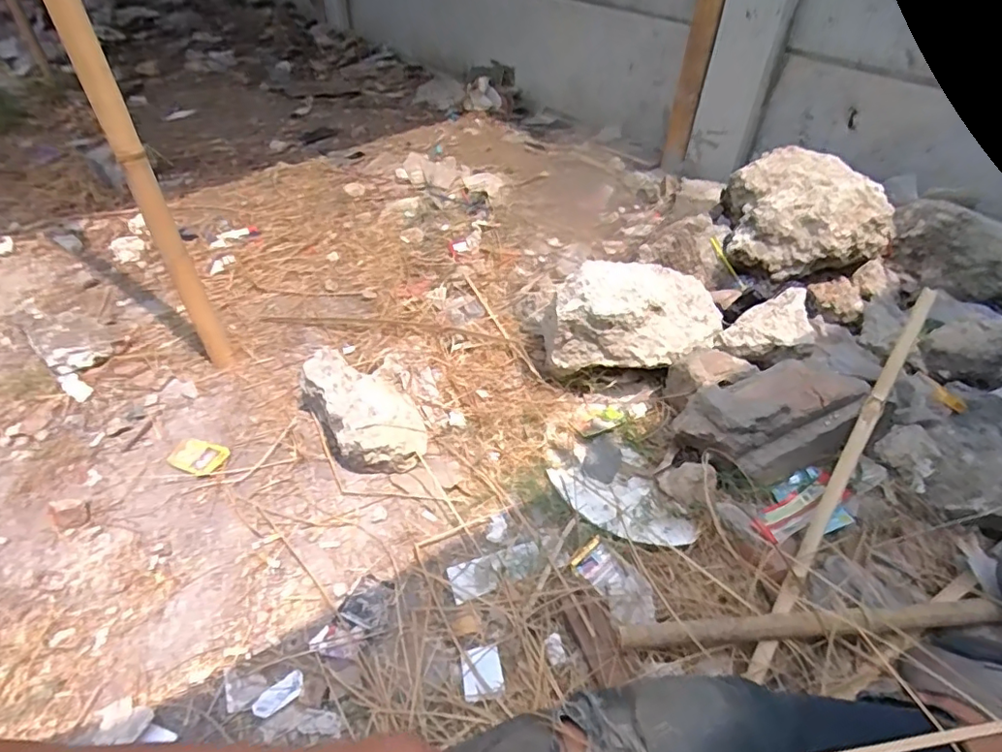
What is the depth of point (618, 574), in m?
0.845
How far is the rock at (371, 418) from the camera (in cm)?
108.3
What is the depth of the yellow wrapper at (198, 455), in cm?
105.7
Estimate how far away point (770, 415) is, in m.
0.906
